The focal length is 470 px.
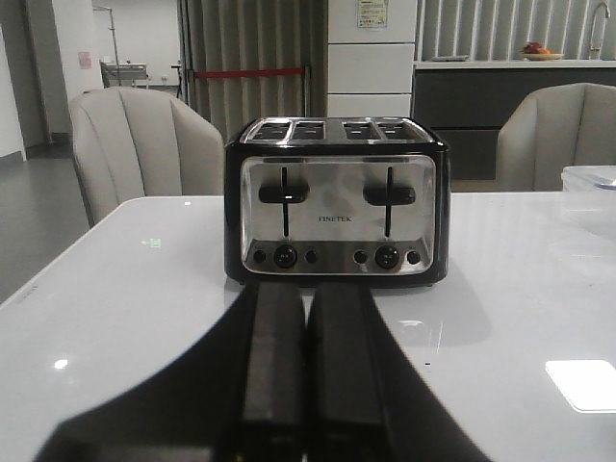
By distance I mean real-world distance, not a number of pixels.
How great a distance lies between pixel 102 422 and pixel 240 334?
33mm

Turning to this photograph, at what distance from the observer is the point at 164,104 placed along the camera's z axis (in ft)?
5.373

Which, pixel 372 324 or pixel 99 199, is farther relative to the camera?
pixel 99 199

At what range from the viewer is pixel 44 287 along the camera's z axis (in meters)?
0.583

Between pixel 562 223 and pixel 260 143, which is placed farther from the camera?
pixel 562 223

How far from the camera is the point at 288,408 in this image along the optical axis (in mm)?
75

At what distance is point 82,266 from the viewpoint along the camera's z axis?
641 mm

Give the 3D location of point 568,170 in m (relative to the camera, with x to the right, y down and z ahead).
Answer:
(0.438, -0.065, 0.803)

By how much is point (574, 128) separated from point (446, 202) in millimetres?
1401

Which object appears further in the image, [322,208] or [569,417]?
[322,208]

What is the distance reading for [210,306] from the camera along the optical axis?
533 mm

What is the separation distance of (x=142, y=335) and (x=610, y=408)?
42.0 cm

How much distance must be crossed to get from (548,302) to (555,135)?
133.4cm

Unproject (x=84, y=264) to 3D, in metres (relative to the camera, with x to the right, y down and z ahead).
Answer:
(-0.306, 0.074, 0.648)

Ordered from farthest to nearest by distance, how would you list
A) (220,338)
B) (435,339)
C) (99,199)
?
1. (99,199)
2. (435,339)
3. (220,338)

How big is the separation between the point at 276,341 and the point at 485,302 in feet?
1.622

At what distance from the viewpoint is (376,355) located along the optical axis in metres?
0.089

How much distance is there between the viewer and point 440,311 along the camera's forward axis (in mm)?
518

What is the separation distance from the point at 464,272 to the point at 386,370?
55.8 cm

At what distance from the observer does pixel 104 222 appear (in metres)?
0.804

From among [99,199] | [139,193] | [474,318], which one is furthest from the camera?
[139,193]

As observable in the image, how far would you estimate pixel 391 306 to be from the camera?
1.734 feet

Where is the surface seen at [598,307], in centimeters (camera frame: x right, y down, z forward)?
(31.8, 10.8, 52.3)
